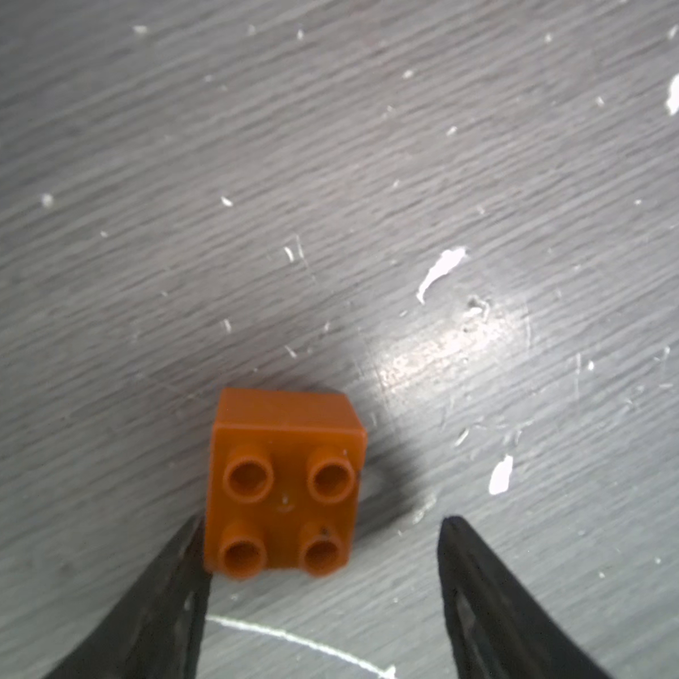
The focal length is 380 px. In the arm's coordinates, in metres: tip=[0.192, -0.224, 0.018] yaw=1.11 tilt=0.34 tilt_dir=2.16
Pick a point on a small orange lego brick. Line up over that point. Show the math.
Small orange lego brick: at (287, 482)
Going straight down, the gripper lands at: (313, 522)
Gap right in the picture ≈ -0.009 m
Gap up in the picture ≈ 0.026 m
Picture right, in the arm's axes = (cos(yaw), sin(yaw)) = (cos(1.11), sin(1.11)) = (0.445, 0.896)
Picture up, in the arm's axes = (-sin(yaw), cos(yaw)) = (-0.896, 0.445)
Move = gap right * picture right + gap up * picture up = -0.009 * (0.445, 0.896) + 0.026 * (-0.896, 0.445) = (-0.027, 0.004) m
New position = tip + move = (0.192, -0.224) + (-0.027, 0.004) = (0.165, -0.220) m
Length of the move = sqrt((-0.027)^2 + 0.004^2) = 0.027 m
Already lined up (within 0.02 m)? 0.027 >= 0.02, so no
